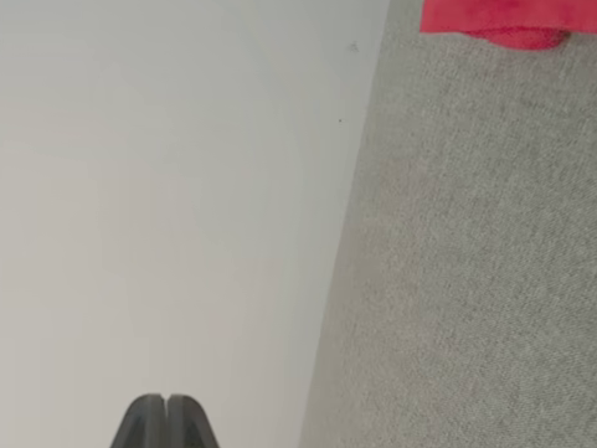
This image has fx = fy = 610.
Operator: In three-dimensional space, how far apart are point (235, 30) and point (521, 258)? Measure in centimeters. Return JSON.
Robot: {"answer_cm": 41.7}
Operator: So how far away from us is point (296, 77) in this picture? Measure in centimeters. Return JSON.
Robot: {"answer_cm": 60.1}
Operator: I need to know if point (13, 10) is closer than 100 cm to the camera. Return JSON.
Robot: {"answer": true}
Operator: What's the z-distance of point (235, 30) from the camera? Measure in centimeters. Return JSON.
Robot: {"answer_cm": 57.7}
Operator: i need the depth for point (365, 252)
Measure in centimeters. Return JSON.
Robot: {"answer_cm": 36.5}
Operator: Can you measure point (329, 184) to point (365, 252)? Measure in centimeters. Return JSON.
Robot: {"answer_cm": 27.5}
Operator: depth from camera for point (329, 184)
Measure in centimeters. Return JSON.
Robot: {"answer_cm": 63.5}
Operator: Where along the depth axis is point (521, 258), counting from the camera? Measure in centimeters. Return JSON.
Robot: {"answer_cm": 22.9}
